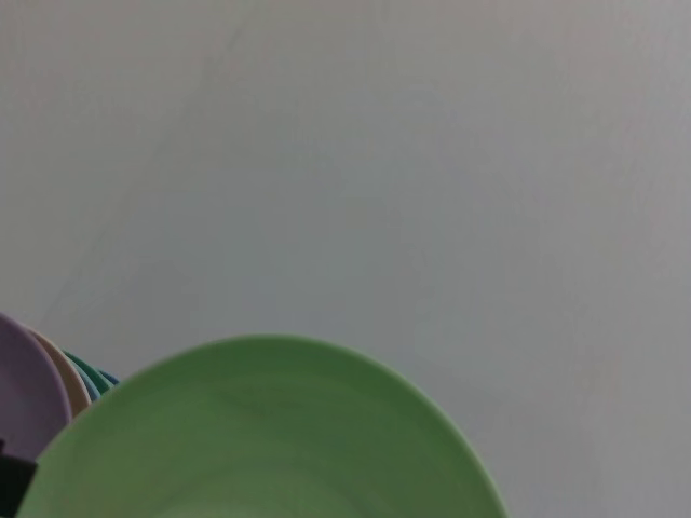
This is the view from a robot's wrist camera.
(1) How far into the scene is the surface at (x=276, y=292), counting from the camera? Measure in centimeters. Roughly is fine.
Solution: 56 centimeters
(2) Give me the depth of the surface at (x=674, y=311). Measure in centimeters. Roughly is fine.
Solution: 55 centimeters
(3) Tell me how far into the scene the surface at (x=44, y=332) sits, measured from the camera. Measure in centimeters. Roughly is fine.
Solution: 54 centimeters
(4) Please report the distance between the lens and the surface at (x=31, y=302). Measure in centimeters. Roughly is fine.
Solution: 55 centimeters
